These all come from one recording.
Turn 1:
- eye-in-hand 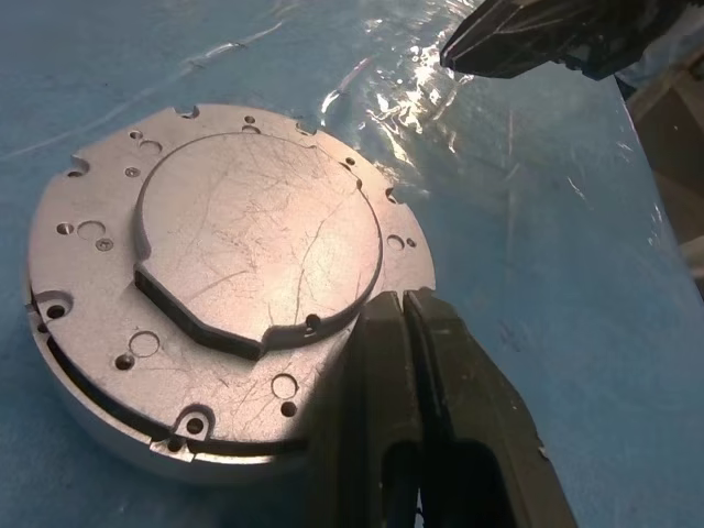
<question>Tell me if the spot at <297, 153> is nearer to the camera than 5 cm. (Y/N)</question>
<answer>N</answer>
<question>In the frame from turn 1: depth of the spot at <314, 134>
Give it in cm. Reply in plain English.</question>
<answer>The depth is 13.1 cm.</answer>
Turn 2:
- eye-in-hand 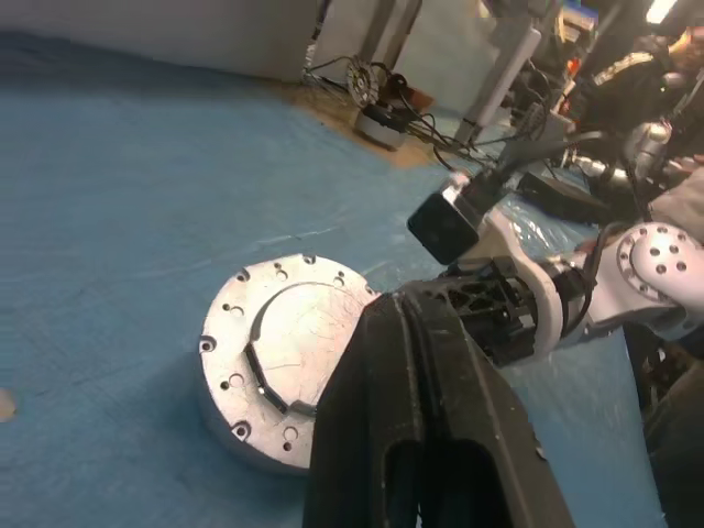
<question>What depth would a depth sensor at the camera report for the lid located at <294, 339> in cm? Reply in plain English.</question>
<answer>Its depth is about 17.8 cm.</answer>
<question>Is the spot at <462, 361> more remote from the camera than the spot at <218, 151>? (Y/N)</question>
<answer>N</answer>
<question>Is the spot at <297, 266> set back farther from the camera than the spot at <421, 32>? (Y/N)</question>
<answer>N</answer>
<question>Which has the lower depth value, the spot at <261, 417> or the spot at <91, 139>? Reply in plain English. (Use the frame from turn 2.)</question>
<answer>The spot at <261, 417> sits closer.</answer>
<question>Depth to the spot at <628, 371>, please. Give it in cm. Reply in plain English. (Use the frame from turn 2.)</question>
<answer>Roughly 39.5 cm from the viewpoint.</answer>
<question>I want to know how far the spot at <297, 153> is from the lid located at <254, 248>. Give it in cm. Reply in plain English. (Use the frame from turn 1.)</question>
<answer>Roughly 3.5 cm.</answer>
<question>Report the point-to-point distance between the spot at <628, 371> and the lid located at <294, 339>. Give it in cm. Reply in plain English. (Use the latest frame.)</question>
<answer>Just about 35.9 cm.</answer>
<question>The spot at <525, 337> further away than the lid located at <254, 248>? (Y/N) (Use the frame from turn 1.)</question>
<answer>Y</answer>
